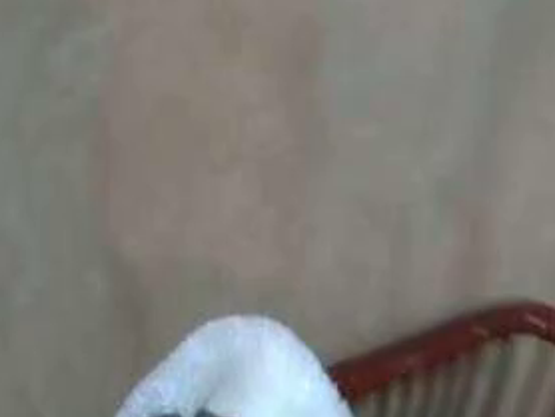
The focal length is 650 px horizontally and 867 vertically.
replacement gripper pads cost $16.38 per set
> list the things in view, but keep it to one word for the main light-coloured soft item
Cloth
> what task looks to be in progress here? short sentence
It's not clear from this frame what task is being done.
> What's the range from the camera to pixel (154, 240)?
28.0 centimetres
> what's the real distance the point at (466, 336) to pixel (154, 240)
18.3 centimetres
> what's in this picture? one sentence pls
A blurry view of a mottled beige-grey surface, with a fuzzy white item and a curved reddish-brown rim with slats below it along the bottom.
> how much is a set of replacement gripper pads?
A set costs $16.38.
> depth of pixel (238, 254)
30.0 centimetres
